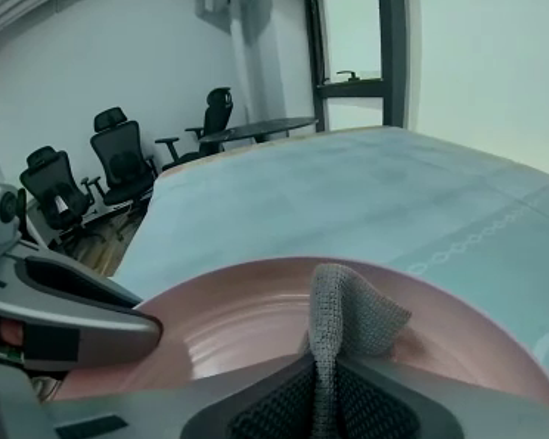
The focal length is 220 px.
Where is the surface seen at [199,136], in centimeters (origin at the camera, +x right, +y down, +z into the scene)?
(-83.6, -91.6, 244.9)

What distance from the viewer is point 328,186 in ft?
1.042

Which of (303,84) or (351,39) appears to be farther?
(303,84)

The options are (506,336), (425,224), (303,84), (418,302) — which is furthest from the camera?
(303,84)

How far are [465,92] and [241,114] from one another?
2.259 m

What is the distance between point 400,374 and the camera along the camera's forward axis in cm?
6.5

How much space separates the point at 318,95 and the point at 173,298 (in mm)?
1956

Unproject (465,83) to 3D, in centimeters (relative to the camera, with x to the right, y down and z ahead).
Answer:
(69.7, -56.4, 60.1)

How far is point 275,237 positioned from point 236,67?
8.652 feet

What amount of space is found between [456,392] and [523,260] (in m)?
0.187

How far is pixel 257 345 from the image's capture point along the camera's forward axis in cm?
12.7

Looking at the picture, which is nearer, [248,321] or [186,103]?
[248,321]

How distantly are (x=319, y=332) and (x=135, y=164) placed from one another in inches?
101.00

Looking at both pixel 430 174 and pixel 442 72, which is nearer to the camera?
pixel 430 174

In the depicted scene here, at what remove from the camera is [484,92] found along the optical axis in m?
0.533

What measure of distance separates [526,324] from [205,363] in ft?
0.714

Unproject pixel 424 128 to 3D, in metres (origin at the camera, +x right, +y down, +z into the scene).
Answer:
(0.695, -0.463, 0.890)

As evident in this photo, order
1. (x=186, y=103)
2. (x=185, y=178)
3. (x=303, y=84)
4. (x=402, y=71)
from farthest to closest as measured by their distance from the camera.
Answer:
(x=186, y=103), (x=303, y=84), (x=402, y=71), (x=185, y=178)

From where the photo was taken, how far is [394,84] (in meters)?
0.905

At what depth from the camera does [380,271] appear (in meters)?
0.121

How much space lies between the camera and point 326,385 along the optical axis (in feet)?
0.280

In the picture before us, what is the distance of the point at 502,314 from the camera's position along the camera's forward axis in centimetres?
9.4

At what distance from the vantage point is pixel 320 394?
8.5cm
